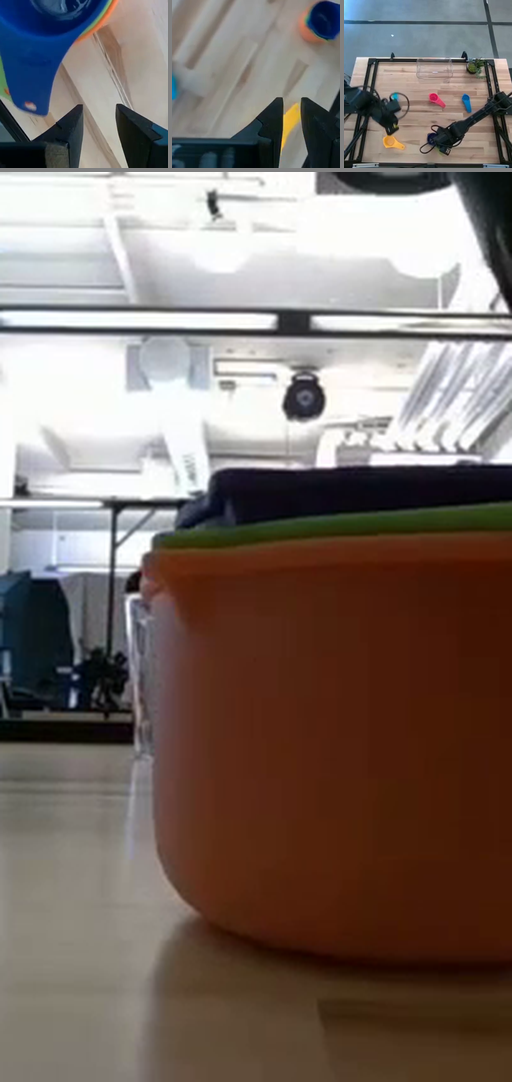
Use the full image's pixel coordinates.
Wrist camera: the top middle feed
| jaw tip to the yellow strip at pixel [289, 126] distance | 25 centimetres |
